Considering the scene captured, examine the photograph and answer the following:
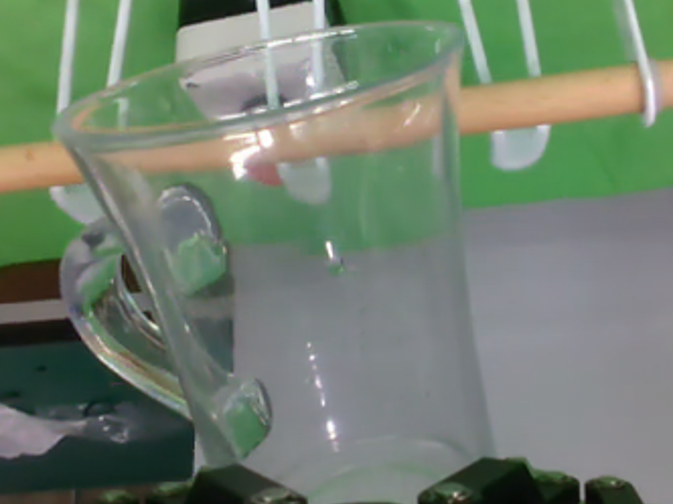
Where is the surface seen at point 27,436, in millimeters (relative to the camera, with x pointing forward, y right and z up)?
(1132, -371, -221)

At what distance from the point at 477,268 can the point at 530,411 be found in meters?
0.124

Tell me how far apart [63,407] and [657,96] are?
0.942 m

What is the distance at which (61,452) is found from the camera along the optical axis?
1.178 metres

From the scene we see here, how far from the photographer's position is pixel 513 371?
69.6 centimetres

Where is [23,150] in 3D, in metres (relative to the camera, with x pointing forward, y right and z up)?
(0.272, -0.091, 0.030)

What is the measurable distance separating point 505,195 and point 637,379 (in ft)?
0.629

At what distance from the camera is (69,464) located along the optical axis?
121.2 centimetres

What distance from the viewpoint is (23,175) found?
0.273m

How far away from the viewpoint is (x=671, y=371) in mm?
676

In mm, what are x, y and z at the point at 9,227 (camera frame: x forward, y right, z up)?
(616, -215, 16)

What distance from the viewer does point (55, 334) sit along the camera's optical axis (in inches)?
37.71

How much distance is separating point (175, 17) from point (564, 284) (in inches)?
15.60

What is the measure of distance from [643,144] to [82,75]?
1.083 feet

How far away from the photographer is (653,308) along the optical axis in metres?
0.700

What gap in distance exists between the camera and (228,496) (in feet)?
0.467

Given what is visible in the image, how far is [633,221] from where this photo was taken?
0.735 metres

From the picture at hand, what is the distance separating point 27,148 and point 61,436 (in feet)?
3.049
